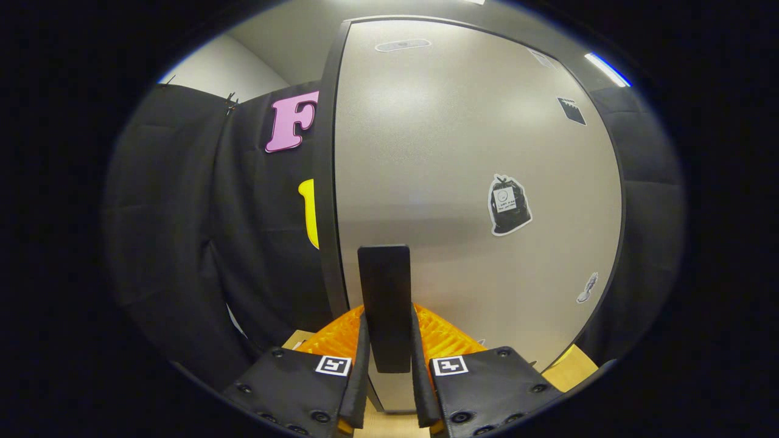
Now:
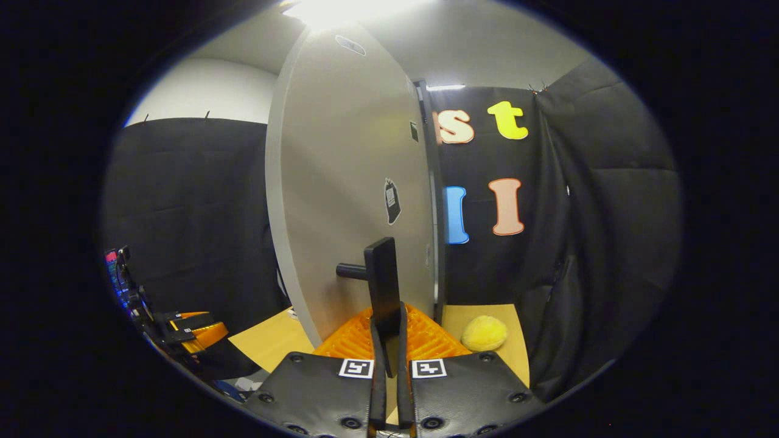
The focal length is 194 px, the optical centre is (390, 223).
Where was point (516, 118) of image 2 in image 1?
hidden
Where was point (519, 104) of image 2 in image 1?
hidden
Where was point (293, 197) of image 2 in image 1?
moved
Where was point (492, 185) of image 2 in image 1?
hidden
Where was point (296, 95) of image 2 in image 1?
moved
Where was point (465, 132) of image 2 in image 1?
hidden
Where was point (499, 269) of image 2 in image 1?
hidden
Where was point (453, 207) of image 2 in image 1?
hidden
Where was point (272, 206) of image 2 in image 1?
moved
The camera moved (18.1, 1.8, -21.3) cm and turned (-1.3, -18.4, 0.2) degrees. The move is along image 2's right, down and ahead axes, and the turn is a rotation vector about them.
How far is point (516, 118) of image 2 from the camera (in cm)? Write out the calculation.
In image 1: hidden, so can't triangulate
Depth: about 73.7 cm
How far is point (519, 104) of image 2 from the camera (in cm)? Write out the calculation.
In image 1: hidden, so can't triangulate
Depth: about 71.0 cm
